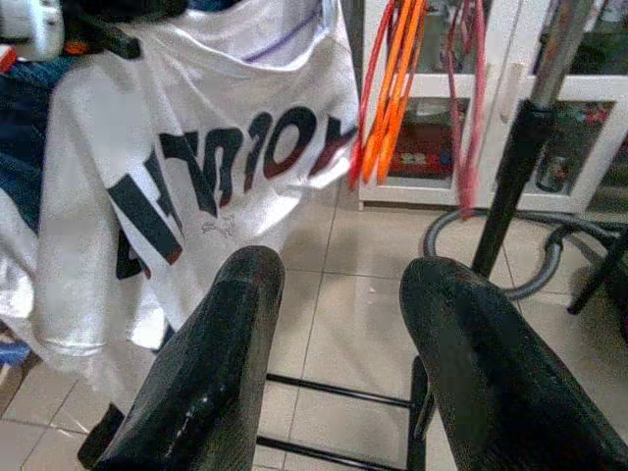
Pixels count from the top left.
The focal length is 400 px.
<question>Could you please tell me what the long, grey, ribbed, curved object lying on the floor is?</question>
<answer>It looks like a flexible hose, similar to one from a vacuum cleaner.</answer>
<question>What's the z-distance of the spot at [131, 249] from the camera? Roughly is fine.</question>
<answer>15 inches</answer>
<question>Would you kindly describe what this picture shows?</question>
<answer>Two dark gripper fingers reach over a tiled floor near a clothes rack with hanging garments, with a white glass-fronted cabinet in the background.</answer>
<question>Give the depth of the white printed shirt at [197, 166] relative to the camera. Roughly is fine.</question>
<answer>16 inches</answer>
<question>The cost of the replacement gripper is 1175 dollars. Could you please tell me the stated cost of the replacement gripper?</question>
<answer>1175 dollars</answer>
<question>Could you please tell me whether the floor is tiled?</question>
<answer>Yes, the floor is covered with tiles.</answer>
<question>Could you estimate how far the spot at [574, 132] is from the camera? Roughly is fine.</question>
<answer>40 inches</answer>
